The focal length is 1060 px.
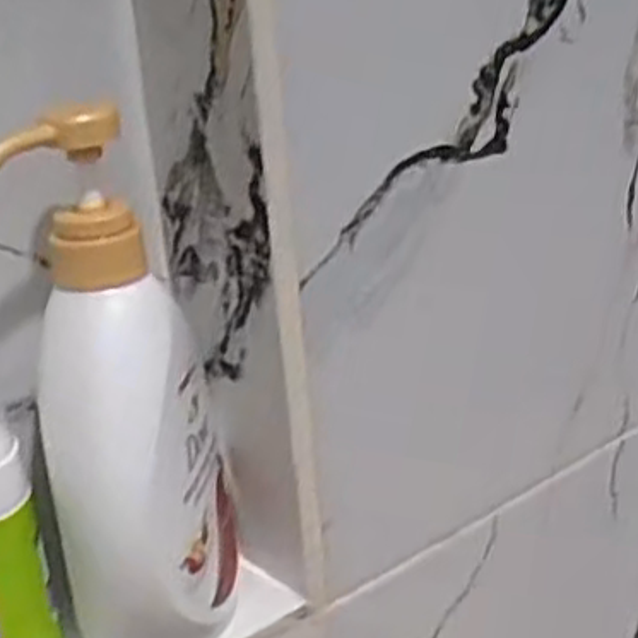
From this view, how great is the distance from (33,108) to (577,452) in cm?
33.4

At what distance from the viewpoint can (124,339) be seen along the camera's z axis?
15.50 inches

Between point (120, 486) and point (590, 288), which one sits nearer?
point (120, 486)

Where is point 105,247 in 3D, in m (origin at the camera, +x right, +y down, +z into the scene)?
(-0.079, -0.026, 0.387)

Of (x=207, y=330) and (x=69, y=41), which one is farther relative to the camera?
(x=207, y=330)

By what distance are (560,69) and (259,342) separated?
189mm

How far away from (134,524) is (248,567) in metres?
0.108

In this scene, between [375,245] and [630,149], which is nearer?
[375,245]

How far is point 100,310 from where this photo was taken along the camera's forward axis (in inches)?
15.29

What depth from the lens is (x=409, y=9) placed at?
0.699 meters

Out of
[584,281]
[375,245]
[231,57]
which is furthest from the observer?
[584,281]

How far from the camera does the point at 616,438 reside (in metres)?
0.591

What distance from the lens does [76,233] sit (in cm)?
38.4

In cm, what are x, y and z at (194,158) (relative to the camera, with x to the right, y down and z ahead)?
(-5.0, -6.5, 42.4)

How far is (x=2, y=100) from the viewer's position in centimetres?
40.0

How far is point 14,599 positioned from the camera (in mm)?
408

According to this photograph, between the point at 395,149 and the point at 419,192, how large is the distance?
0.498 metres

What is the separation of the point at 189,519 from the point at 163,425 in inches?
1.58

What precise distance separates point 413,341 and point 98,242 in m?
0.155

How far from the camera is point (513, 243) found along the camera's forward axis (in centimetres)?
50.6

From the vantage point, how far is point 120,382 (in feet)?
1.287

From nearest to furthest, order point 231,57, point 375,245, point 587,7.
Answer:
point 231,57 → point 375,245 → point 587,7

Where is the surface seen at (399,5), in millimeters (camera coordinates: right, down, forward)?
(52, -203, 693)
